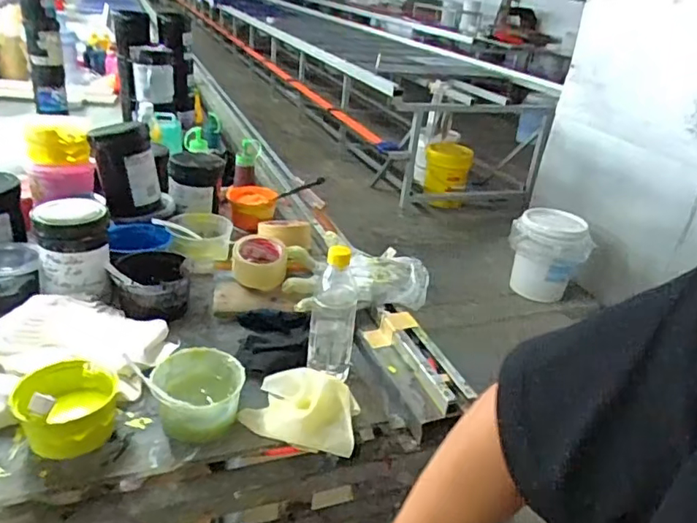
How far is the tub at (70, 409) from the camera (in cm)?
69.0
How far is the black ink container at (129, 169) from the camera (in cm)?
116.0
